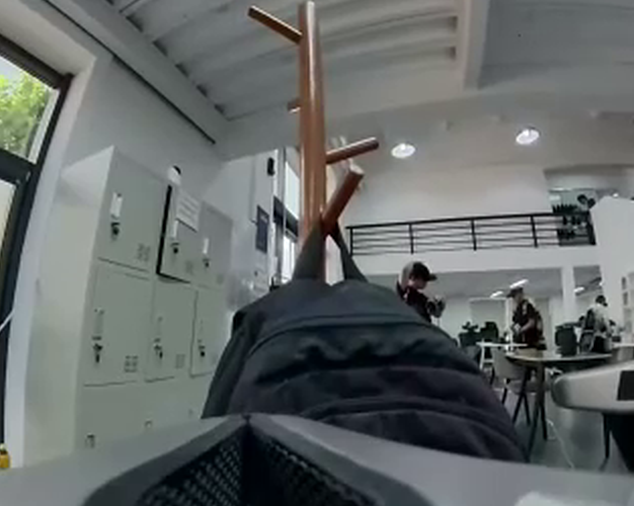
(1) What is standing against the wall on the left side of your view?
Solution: white lockers
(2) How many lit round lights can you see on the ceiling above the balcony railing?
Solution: There are two lit round lights above the railing.
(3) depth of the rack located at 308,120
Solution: 1.2 feet
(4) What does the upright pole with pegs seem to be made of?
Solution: wood
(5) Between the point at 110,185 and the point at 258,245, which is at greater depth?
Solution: the point at 258,245
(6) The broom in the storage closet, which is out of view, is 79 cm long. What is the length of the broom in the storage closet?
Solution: The broom in the storage closet is 79 cm long.
